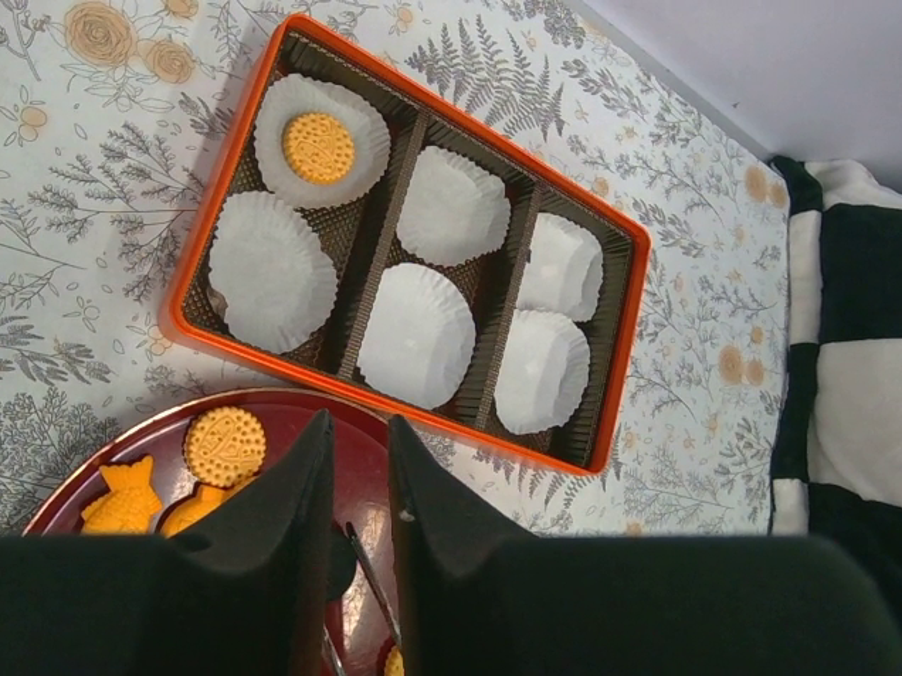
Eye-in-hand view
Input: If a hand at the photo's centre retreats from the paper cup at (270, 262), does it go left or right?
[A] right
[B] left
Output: A
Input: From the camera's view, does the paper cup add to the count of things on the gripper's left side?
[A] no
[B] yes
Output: B
